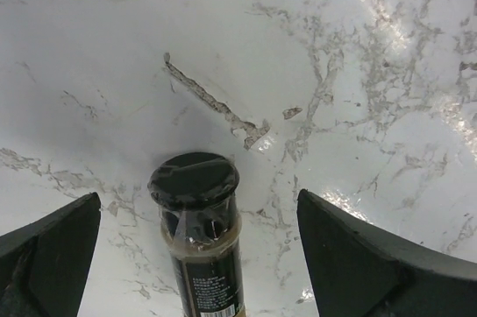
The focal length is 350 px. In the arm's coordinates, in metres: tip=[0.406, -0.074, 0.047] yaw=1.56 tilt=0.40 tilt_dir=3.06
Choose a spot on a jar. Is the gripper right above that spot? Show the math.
Jar: at (193, 186)
Going straight down, the gripper lands at: (197, 196)
Error right in the picture ≈ -0.002 m
Error up in the picture ≈ 0.002 m
Picture right, in the arm's axes = (cos(yaw), sin(yaw)) = (cos(1.56), sin(1.56)) = (0.011, 1.000)
Picture up, in the arm's axes = (-sin(yaw), cos(yaw)) = (-1.000, 0.011)
Move = error right × picture right + error up × picture up = -0.002 × (0.011, 1.000) + 0.002 × (-1.000, 0.011) = (-0.002, -0.002) m
Target = tip + move = (0.406, -0.074) + (-0.002, -0.002) = (0.404, -0.076) m
Length of the move = √((-0.002)² + (-0.002)²) = 0.003 m
Lined up (within 0.02 m)? 0.003 < 0.02, so yes
